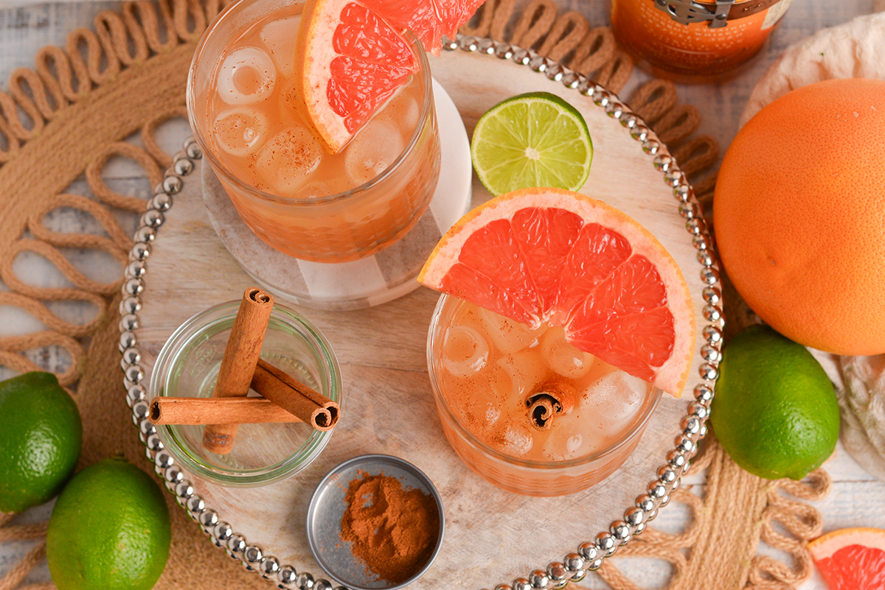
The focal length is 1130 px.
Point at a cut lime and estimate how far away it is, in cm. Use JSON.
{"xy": [532, 145], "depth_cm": 48.1}
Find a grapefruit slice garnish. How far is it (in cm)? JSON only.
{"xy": [574, 278], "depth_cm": 42.4}
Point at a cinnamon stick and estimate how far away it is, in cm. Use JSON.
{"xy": [240, 363], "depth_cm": 42.6}
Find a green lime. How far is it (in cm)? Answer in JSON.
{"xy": [774, 405], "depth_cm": 46.9}
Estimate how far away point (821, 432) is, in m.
0.473
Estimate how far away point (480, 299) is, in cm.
42.2
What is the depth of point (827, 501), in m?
0.519
